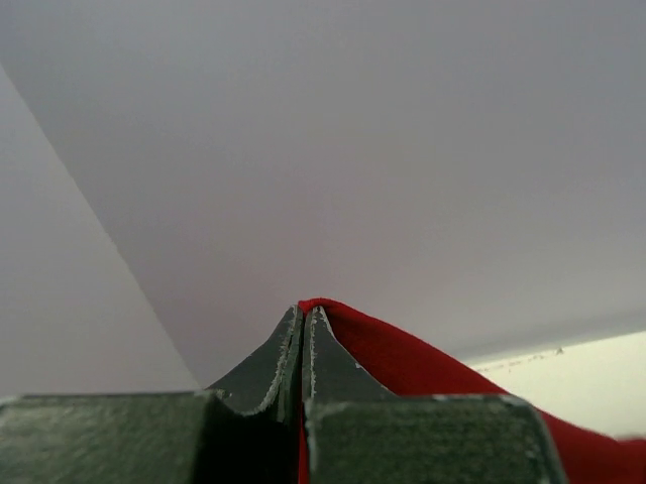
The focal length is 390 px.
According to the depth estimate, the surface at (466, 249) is 62.4 centimeters from the camera.
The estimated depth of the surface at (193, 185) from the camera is 54.3 centimeters.
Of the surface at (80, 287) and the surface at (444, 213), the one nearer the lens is the surface at (80, 287).
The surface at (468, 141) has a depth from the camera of 52.9 centimeters.
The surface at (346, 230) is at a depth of 59.3 centimeters.
